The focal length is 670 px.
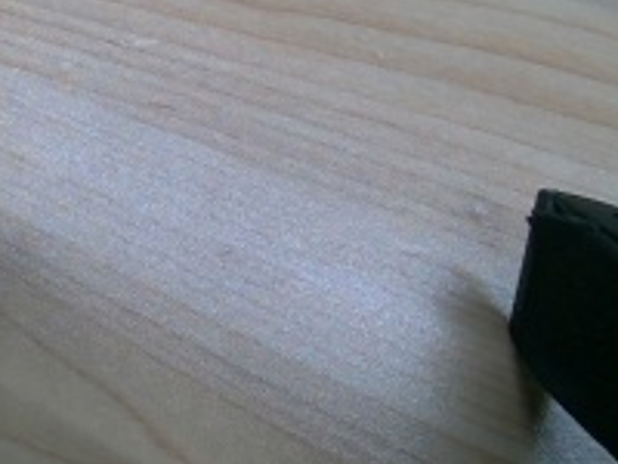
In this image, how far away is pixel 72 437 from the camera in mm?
91

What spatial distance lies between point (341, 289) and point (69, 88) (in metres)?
0.06

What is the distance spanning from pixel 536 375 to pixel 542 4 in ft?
0.24

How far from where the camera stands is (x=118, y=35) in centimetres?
12.0

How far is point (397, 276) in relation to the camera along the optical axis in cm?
11.0

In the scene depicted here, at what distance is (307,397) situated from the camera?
0.329 feet

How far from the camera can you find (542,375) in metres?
0.10

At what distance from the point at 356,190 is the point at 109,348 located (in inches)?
1.88

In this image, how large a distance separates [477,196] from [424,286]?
0.02 m

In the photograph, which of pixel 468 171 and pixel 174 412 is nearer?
pixel 174 412

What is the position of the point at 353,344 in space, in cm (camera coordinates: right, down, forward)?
(0.6, 1.7, 10.5)

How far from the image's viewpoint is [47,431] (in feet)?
0.30

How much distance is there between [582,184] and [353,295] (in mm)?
45

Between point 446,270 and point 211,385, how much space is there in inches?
1.63

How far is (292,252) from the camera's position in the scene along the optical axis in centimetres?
10.9

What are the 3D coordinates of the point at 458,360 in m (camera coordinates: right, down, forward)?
(0.022, 0.019, 0.107)

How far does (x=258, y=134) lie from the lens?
11.6 centimetres

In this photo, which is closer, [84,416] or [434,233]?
[84,416]

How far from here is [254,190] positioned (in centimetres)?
11.2

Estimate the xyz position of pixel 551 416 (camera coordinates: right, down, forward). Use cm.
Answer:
(3.4, 2.6, 10.6)
